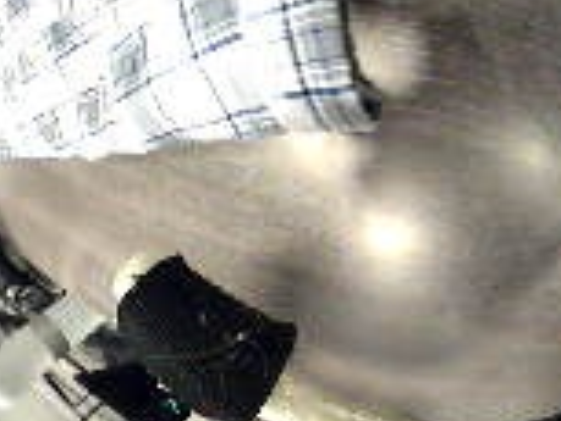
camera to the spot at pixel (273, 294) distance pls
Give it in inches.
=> 8.7
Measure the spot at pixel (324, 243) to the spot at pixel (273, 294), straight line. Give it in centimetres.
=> 6.6
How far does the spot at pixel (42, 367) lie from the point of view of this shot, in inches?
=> 13.5
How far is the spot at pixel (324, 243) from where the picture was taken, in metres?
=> 0.185
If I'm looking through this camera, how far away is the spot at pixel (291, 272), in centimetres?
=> 20.4
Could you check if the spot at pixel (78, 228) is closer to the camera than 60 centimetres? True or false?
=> true
